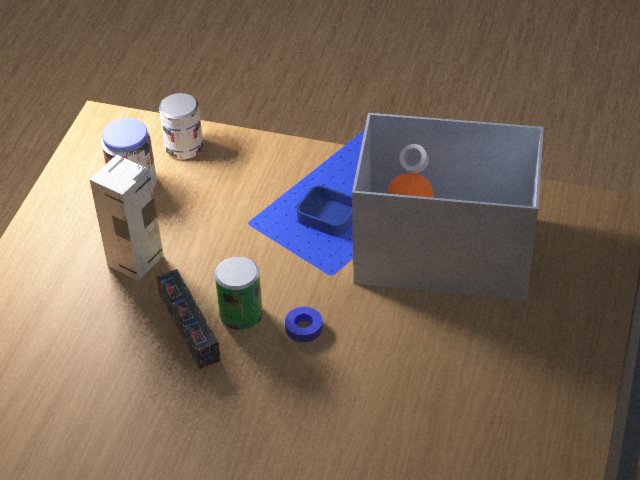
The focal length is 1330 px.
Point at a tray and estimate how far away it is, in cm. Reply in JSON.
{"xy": [326, 210], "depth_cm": 245.0}
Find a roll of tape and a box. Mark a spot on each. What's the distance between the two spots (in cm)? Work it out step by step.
Roll of tape: at (410, 150), depth ≈ 229.2 cm
Box: at (127, 217), depth ≈ 223.3 cm
Gap in the image plane ≈ 49.1 cm
Depth gap = 229.2 - 223.3 = 5.9 cm
Distance = sqrt(gap in the image plane^2 + depth gap^2) = sqrt(49.1^2 + 5.9^2) = 49.5 cm
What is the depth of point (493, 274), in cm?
225.4
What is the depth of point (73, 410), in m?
2.151
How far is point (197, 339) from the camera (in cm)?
218.3
